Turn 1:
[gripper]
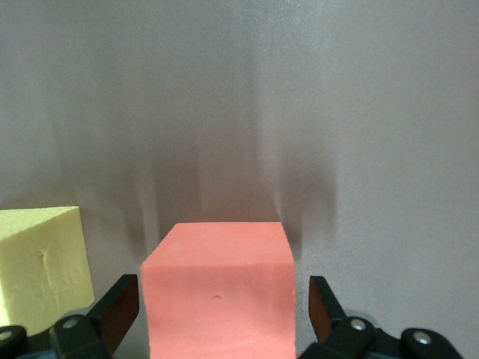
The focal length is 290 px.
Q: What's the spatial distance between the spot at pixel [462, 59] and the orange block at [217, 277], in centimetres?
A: 16.6 centimeters
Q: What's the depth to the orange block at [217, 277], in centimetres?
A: 11.0 centimeters
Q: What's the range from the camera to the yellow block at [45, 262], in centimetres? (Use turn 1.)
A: 14.2 centimeters
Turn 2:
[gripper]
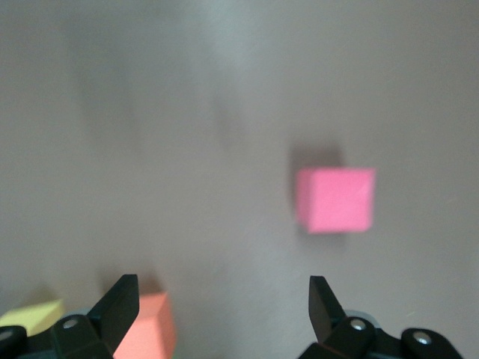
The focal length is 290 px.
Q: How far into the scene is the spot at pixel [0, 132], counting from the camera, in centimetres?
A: 31.1 centimeters
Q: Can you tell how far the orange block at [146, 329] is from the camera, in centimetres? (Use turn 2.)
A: 28.0 centimeters
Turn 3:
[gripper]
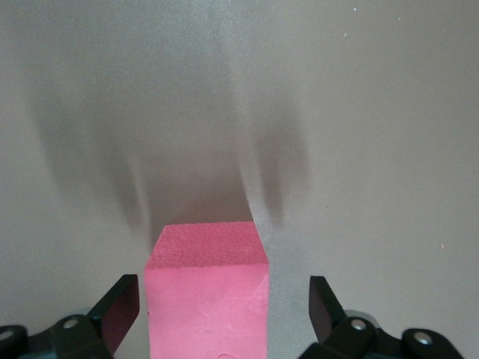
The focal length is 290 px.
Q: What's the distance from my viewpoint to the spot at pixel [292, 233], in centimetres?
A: 19.8 centimeters
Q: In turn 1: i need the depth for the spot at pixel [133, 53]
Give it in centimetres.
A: 15.7 centimeters
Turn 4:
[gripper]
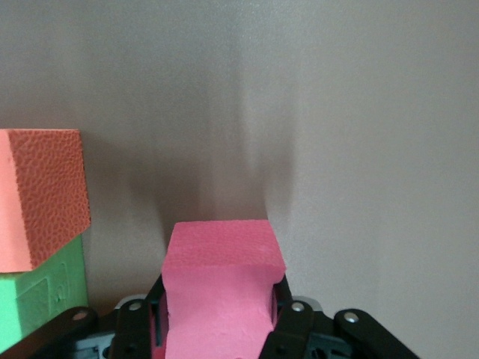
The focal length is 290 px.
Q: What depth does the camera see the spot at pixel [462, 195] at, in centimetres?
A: 19.3 centimeters
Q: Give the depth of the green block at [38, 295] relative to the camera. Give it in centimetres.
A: 13.9 centimeters
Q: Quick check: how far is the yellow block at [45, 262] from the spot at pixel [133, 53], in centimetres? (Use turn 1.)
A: 11.7 centimeters
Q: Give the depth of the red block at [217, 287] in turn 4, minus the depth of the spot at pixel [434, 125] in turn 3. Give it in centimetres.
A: -6.3 centimeters
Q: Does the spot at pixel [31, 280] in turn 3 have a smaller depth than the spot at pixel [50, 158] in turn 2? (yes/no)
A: yes
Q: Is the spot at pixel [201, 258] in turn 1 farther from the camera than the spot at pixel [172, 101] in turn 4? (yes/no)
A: no
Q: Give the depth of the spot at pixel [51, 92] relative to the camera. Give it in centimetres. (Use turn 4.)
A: 16.3 centimeters
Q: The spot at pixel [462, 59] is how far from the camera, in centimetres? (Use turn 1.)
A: 15.1 centimeters
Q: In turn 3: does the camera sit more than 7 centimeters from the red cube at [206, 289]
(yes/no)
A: yes
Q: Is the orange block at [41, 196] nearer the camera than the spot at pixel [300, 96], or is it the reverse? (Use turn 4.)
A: the orange block at [41, 196]
